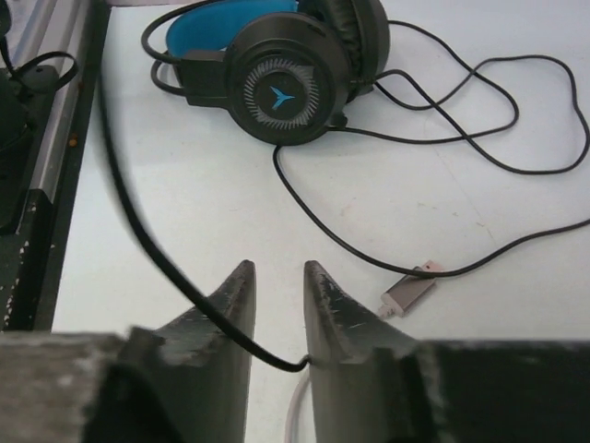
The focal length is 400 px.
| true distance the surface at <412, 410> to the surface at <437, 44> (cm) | 49.5 |
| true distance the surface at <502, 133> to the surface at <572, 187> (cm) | 7.5 |
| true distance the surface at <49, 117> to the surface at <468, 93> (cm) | 40.1 |
